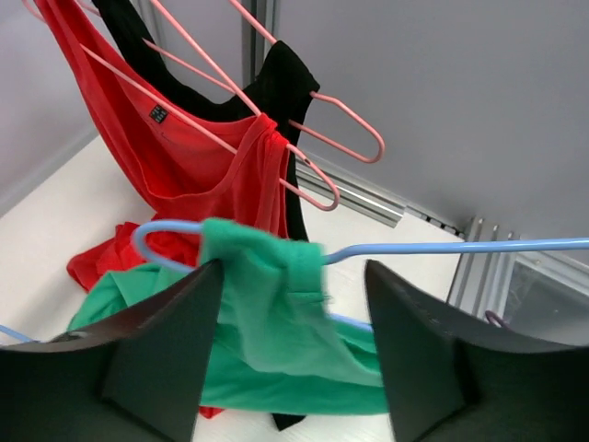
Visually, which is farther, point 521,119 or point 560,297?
point 560,297

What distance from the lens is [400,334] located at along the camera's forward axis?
0.328 ft

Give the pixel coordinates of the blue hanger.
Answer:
(442, 247)

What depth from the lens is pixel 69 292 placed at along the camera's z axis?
1.762 feet

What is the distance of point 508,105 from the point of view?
499 mm

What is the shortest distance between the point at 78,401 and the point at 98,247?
580 mm

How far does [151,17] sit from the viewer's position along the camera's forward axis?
27.18 inches

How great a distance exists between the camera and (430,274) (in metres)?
0.622

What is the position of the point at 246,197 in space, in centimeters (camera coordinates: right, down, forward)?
(-4.9, -2.8, 35.1)

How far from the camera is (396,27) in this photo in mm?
489

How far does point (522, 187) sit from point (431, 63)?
26.2 cm

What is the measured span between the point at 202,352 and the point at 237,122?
22.6 cm

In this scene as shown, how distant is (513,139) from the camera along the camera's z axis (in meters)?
0.534

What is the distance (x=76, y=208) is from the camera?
1.995 feet

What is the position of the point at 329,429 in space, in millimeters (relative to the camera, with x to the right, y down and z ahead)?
(44, 275, 486)

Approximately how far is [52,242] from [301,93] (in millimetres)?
506

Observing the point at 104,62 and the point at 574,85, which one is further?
the point at 574,85

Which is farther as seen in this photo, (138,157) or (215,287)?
(138,157)
